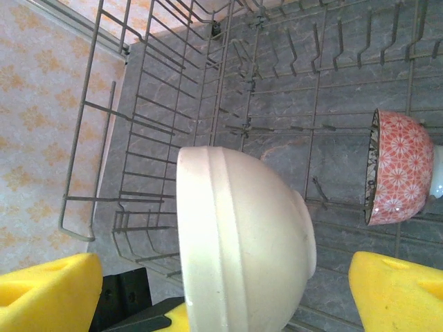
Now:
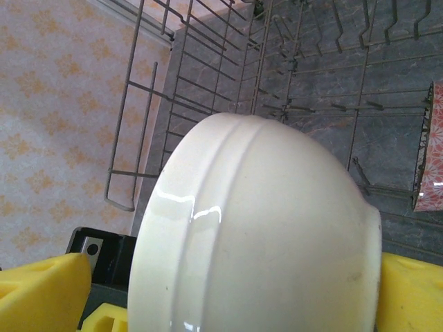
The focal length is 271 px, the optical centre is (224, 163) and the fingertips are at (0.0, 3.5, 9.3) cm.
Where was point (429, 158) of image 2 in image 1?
[379, 179]
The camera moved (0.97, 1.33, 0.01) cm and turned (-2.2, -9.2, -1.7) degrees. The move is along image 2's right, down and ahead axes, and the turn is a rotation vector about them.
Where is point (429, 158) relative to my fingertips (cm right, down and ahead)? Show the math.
In image 1: (379, 179)
Lens distortion: small
Without the rotation = (379, 179) rotated by (2.2, 9.2, 1.7) degrees = (442, 176)
Parallax in y = 176 − 158 = 18 px
Pixels from centre = 176 − 163 = 13 px
Depth = (focal length × move down − pixels from centre × move ahead) ÷ parallax = (271 × 1.33 − 13 × 0.01) ÷ 18 = (360.43 − 0.13) ÷ 18 = 360.3 ÷ 18 = 20.0 cm
Right of the camera ≈ 15.3 cm
Down from the camera ≈ -0.4 cm
Offset = (right, down, depth) − fingertips = (15.3, -0.4, 20.0) − (0.0, 3.5, 9.3) = (15.3, -3.9, 10.7) cm
Between the fingers? no
